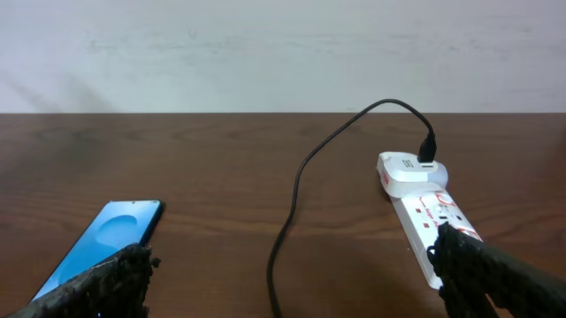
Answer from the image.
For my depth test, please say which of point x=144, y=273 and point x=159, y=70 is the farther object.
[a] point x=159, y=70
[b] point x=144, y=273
[a] point x=159, y=70
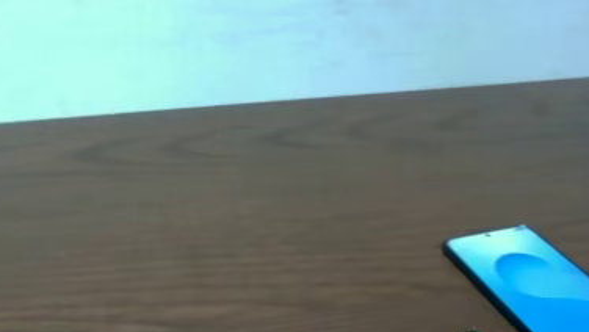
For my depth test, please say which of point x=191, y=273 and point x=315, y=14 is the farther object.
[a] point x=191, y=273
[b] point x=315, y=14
[b] point x=315, y=14
